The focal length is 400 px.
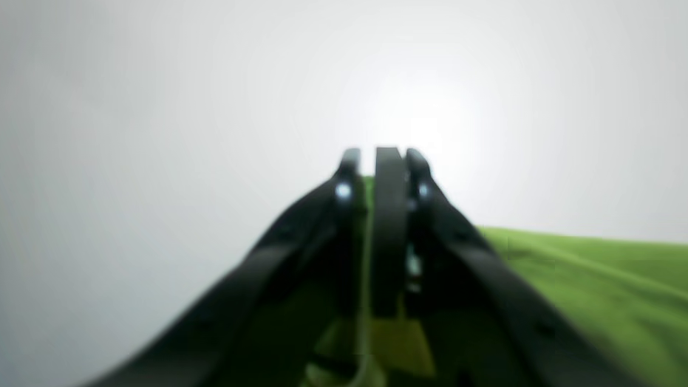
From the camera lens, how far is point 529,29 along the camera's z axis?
184 millimetres

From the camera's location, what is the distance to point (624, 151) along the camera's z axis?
15.3cm

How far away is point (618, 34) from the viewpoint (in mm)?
172

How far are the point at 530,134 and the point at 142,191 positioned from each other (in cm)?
18.5

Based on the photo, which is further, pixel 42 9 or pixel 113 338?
pixel 42 9

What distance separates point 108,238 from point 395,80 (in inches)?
6.24

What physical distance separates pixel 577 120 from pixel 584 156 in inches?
0.65

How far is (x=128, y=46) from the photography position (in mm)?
249

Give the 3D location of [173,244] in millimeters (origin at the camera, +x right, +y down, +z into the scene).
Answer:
(-78, 24, 191)

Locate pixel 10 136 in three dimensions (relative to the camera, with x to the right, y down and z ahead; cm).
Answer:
(-19.3, -3.3, 24.6)

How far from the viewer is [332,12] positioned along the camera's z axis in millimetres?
218

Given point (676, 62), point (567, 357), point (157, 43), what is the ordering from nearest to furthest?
point (567, 357), point (676, 62), point (157, 43)

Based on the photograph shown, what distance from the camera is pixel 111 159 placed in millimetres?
220

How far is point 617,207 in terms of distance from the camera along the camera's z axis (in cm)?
14.7

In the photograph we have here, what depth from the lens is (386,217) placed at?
0.322ft

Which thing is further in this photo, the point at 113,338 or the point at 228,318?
the point at 113,338

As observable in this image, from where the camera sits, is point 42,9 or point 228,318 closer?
point 228,318

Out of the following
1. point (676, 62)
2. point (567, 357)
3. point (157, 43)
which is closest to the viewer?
point (567, 357)

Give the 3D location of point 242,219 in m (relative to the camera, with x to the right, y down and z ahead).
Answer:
(-0.045, 0.012, 0.186)

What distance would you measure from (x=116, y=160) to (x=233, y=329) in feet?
0.626

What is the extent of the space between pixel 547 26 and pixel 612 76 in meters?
0.038

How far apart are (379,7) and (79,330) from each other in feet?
0.697

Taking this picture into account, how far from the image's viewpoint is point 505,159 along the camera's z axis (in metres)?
0.165
